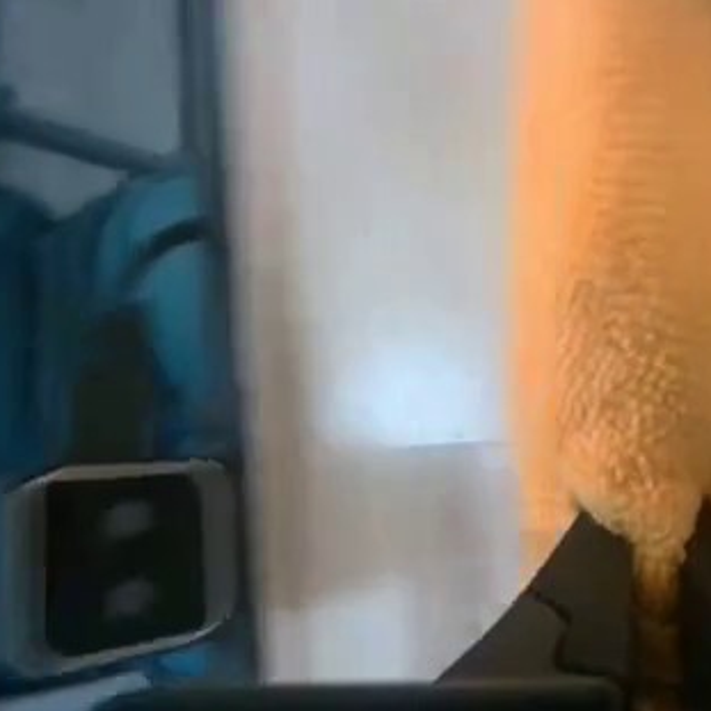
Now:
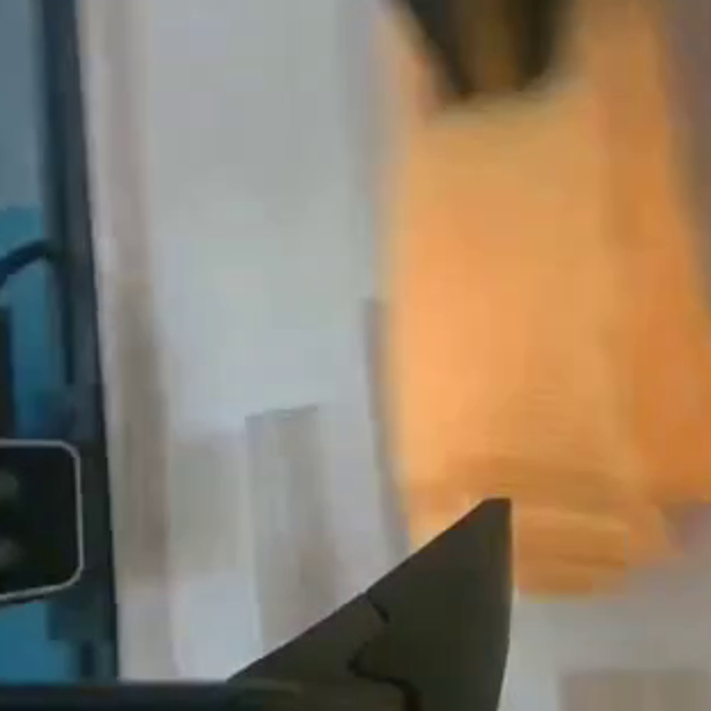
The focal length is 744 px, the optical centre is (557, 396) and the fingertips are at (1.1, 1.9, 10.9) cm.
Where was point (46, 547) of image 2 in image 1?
[178, 588]
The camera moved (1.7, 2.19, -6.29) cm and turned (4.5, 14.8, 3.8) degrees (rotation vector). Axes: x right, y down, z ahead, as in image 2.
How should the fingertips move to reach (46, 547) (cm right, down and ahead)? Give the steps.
In image 1: (178, 588)
Lens distortion: small
Without the rotation = (178, 588) rotated by (-4.5, -14.8, -3.8) degrees = (-104, 735)
Disparity in y = 735 - 547 = 188 px
Pixels from centre = 735 - 396 = 339 px
Depth = (focal length · move down - pixels from centre · move ahead) / disparity = (744 · 2.19 - 339 · (-6.29)) / 188 = (1629.36 - (-2132.31)) / 188 = 3761.67 / 188 = 20.0 cm
Right of the camera ≈ -13.9 cm
Down from the camera ≈ 4.1 cm
Offset = (right, down, depth) - fingertips = (-13.9, 4.1, 20.0) - (1.1, 1.9, 10.9) = (-15.0, 2.2, 9.1) cm
Would the fingertips close on that exact spot? no
